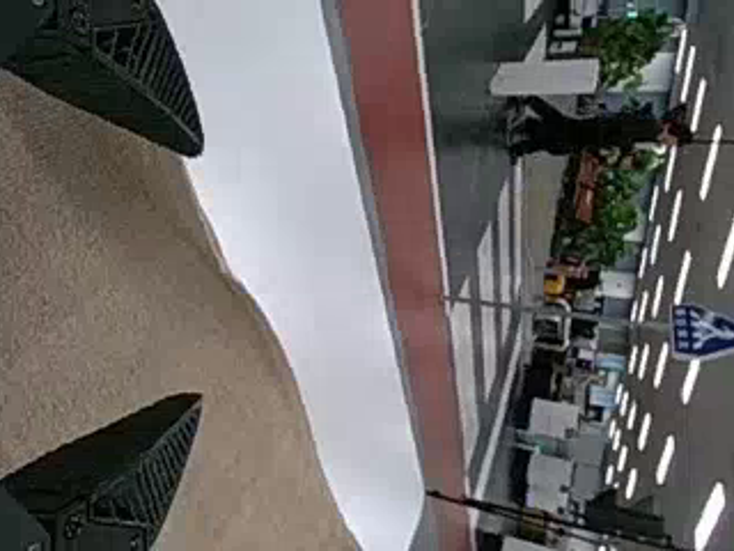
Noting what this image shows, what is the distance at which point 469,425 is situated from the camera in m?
5.09

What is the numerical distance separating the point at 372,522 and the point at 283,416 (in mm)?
313

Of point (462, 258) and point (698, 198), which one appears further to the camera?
point (698, 198)

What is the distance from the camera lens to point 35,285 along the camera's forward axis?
219 millimetres

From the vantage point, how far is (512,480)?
8.71m

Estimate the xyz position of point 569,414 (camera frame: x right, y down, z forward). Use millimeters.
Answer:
(3384, 2314, 8069)

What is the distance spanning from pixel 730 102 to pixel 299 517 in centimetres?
870.6

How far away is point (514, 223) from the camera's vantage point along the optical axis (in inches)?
245.17

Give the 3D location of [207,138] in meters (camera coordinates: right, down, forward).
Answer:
(-0.097, -0.083, 0.309)

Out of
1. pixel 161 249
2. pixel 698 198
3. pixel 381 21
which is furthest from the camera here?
pixel 698 198

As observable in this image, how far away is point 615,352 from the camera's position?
36.107 feet

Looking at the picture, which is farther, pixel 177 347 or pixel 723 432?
pixel 723 432

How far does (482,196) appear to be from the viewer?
14.914 ft

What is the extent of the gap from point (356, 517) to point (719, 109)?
933.1cm

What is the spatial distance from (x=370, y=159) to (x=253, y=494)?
6.900ft

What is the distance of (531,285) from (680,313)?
16.493 ft

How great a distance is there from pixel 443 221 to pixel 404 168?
89.4 centimetres

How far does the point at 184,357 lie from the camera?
1.003 feet

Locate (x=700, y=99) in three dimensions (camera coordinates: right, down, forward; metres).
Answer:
(6.129, -3.228, 8.677)

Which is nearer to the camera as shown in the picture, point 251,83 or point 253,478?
point 251,83

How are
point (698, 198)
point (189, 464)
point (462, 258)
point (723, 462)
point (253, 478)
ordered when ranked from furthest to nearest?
point (698, 198) > point (723, 462) > point (462, 258) > point (253, 478) > point (189, 464)

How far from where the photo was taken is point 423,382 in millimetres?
3547

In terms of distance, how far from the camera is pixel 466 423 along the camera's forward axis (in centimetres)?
493.2
